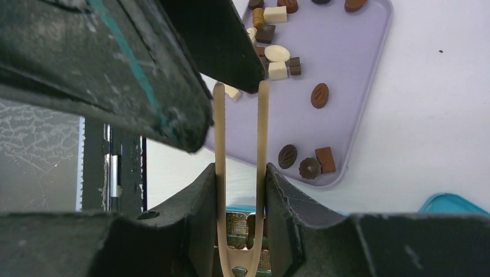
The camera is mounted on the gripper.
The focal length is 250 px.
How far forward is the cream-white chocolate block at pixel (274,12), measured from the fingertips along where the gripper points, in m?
Roughly 0.317 m

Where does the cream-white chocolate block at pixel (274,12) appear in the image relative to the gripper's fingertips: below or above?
Above

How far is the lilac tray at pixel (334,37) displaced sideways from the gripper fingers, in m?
0.139 m right

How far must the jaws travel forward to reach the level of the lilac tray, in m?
Roughly 0.278 m

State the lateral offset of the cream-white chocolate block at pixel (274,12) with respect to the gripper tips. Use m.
0.050 m right

